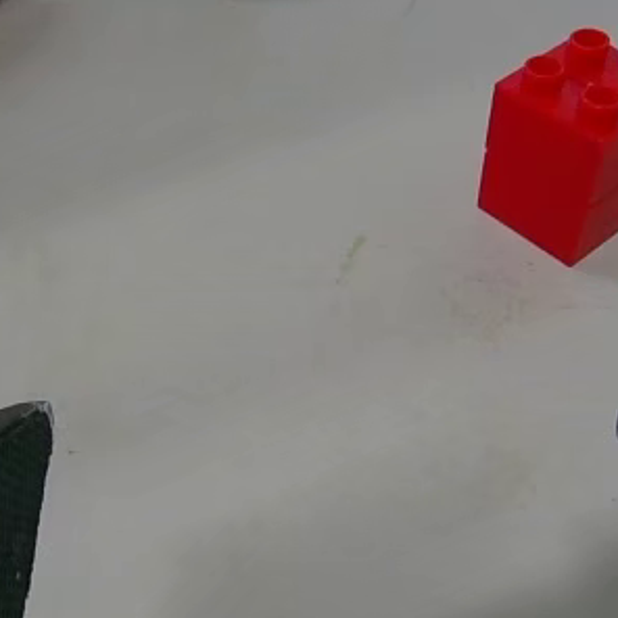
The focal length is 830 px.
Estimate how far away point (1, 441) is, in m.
0.083
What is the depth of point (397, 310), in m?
0.184
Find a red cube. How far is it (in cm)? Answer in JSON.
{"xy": [583, 124], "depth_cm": 16.8}
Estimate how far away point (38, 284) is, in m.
0.202
